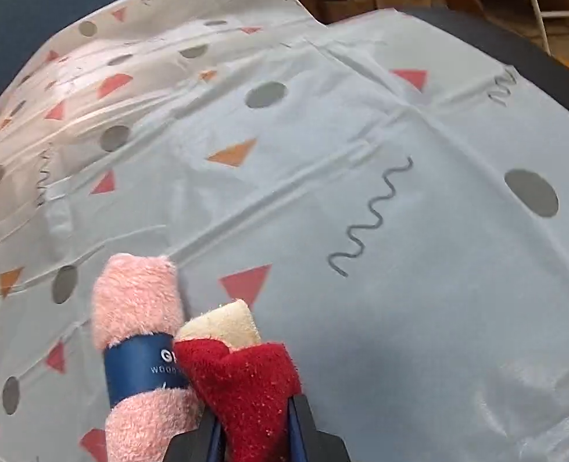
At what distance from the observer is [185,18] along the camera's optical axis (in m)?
0.443

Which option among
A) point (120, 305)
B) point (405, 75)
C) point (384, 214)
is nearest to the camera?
point (120, 305)

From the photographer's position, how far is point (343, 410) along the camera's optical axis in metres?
0.125

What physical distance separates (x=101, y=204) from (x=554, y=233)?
11.42 inches

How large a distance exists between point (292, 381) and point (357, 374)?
0.145 ft

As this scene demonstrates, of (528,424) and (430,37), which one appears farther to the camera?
(430,37)

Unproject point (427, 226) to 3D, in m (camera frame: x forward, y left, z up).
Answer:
(0.155, -0.065, 0.004)

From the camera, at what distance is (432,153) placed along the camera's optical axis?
174 millimetres

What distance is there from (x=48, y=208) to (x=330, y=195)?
23.7cm

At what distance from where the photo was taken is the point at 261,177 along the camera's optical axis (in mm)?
206

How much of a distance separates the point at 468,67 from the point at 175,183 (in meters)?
0.216

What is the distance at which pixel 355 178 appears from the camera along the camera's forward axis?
183 millimetres

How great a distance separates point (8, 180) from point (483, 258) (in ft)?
1.239

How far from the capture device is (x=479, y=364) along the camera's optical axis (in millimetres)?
116

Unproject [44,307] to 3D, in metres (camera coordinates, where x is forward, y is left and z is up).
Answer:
(0.222, 0.181, -0.050)

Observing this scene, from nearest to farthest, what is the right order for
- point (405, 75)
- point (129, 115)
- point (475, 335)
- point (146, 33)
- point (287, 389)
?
point (287, 389) → point (475, 335) → point (405, 75) → point (129, 115) → point (146, 33)

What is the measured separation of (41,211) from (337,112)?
25.0 cm

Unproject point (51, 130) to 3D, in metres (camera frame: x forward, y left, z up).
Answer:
(0.291, 0.223, 0.113)

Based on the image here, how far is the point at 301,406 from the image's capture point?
0.093 m

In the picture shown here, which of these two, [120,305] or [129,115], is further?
[129,115]

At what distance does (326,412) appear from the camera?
0.127m

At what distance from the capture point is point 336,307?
5.95 inches

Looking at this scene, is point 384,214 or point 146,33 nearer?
point 384,214
